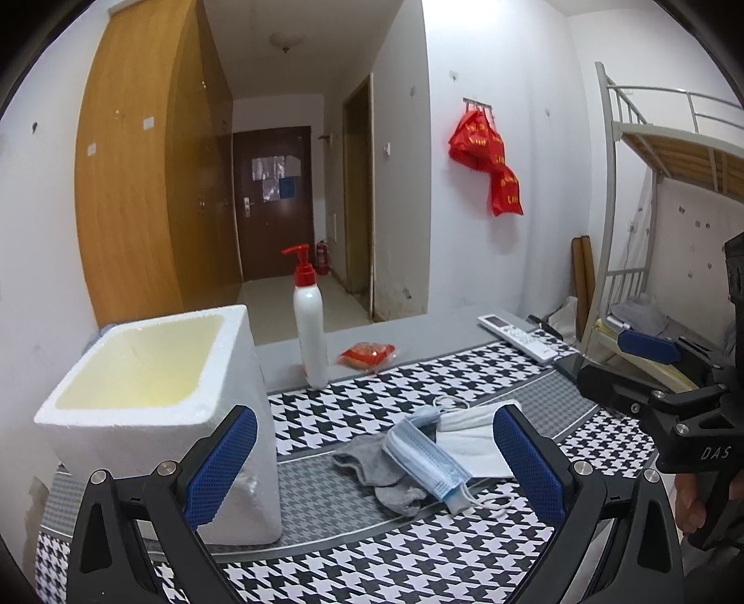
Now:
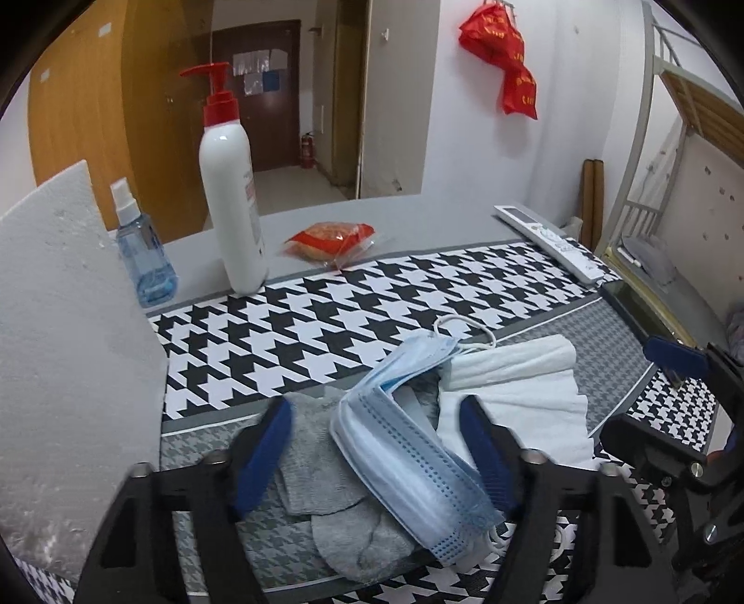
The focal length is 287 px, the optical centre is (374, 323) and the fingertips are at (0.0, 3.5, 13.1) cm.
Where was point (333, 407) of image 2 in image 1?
[383, 438]
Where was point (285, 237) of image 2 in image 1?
[338, 353]
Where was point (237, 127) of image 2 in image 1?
[313, 288]
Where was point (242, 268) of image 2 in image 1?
[319, 373]
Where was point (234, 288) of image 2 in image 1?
[310, 385]
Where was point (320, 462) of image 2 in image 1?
[377, 462]
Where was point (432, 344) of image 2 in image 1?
[431, 410]
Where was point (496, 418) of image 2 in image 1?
[466, 443]
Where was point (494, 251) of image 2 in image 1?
[475, 353]
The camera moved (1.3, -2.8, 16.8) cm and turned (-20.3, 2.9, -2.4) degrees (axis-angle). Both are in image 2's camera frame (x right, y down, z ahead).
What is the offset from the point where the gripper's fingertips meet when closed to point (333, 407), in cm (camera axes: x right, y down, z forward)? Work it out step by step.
Same point in image 1: (383, 438)
Lens distortion: too large to triangulate
Depth ≈ 14.8 cm
Right of the camera ≈ -2.2 cm
Down from the camera ≈ 4.5 cm
Offset = (right, down, depth) - fingertips = (-2.2, 4.5, 14.8) - (0.0, 3.5, 13.1) = (-2.2, 1.0, 1.7) cm
If I closed now, would that point be between the fingertips? maybe
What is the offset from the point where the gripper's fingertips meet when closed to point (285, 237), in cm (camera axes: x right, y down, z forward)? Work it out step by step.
Same point in image 1: (338, 353)
Lens distortion: too large to triangulate
Depth ≈ 30.6 cm
Right of the camera ≈ -10.2 cm
Down from the camera ≈ -9.8 cm
Offset = (right, down, depth) - fingertips = (-10.2, -9.8, 30.6) - (0.0, 3.5, 13.1) = (-10.2, -13.3, 17.5) cm
If I closed now, would that point be between the fingertips? no
